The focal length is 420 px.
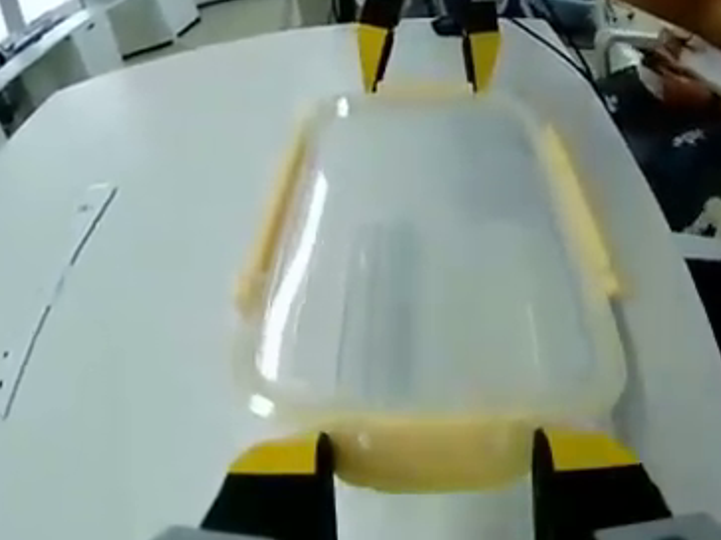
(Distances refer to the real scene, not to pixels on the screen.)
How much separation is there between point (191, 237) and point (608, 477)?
0.36 meters

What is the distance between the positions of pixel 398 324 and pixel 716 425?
21.2 centimetres

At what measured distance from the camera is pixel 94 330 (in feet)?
1.02

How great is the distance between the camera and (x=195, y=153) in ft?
1.48

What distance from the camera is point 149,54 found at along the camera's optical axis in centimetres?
335.2

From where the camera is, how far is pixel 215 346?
0.28 m

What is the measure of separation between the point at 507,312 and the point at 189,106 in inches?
20.89

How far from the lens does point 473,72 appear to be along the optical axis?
0.24 metres

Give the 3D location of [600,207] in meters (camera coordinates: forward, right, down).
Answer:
(0.303, 0.197, -0.050)

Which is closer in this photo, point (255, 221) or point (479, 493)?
point (479, 493)

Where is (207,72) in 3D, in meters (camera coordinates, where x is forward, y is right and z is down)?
(0.624, -0.272, -0.324)

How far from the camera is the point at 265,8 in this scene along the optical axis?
355.4 centimetres

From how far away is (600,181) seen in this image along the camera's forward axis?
0.32 metres

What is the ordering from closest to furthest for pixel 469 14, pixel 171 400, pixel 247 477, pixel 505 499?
pixel 247 477 → pixel 505 499 → pixel 469 14 → pixel 171 400

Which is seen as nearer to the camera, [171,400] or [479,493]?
[479,493]

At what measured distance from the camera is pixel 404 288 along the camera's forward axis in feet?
0.81

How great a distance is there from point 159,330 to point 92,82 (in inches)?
33.49
